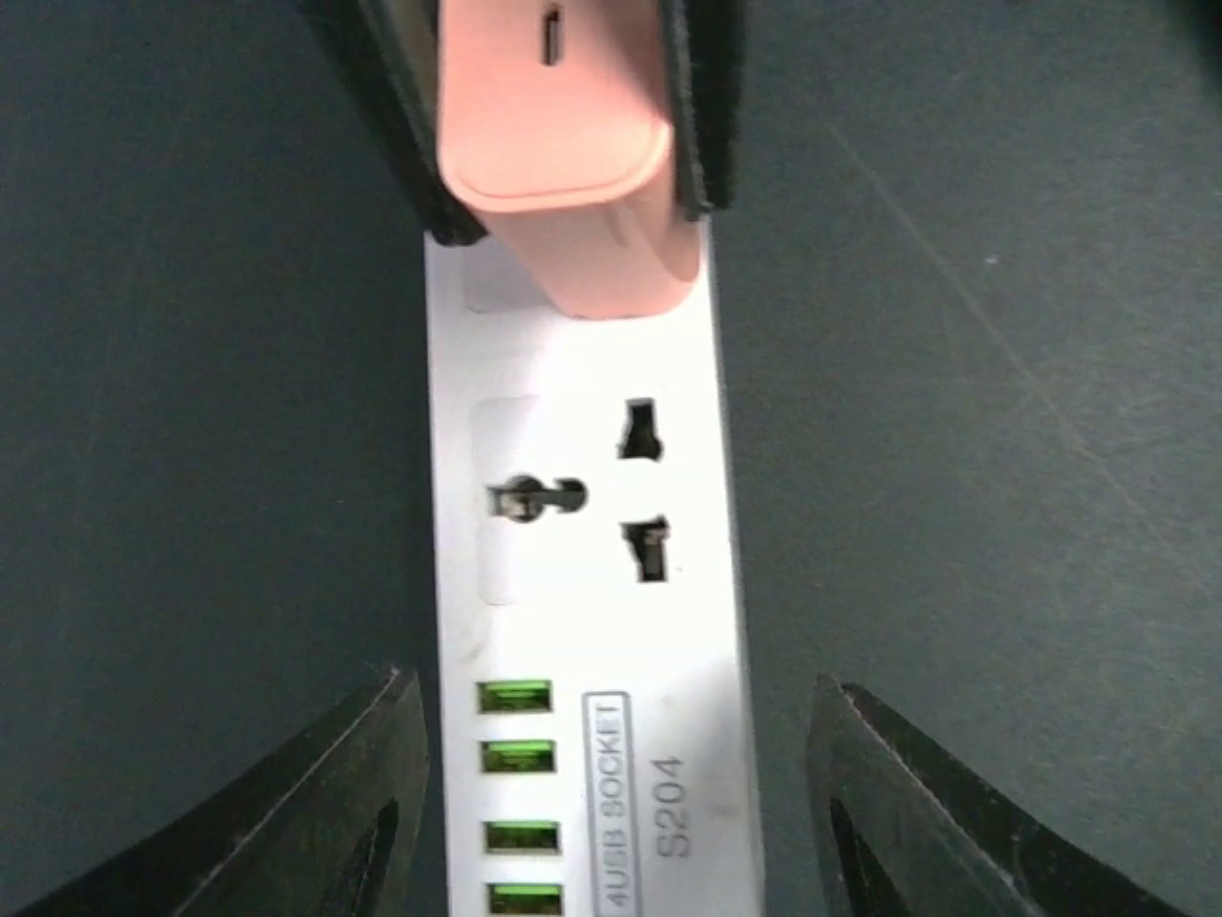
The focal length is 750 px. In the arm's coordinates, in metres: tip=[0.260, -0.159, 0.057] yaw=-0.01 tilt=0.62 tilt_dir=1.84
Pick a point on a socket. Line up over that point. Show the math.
Socket: at (592, 621)
Going straight down, the gripper lands at: (639, 693)
Error right in the picture ~ -0.007 m
Error up in the picture ~ 0.011 m
Picture right, in the arm's axes = (cos(yaw), sin(yaw)) = (cos(-0.01), sin(-0.01)) = (1.000, -0.010)
Picture up, in the arm's axes = (-sin(yaw), cos(yaw)) = (0.010, 1.000)
Move = error right * picture right + error up * picture up = -0.007 * (1.000, -0.010) + 0.011 * (0.010, 1.000) = (-0.007, 0.011) m
Target = tip + move = (0.260, -0.159) + (-0.007, 0.011) = (0.253, -0.148) m
Distance to move = sqrt((-0.007)**2 + 0.011**2) = 0.013 m
Lined up before moving (within 0.02 m)? 0.013 < 0.02, so yes
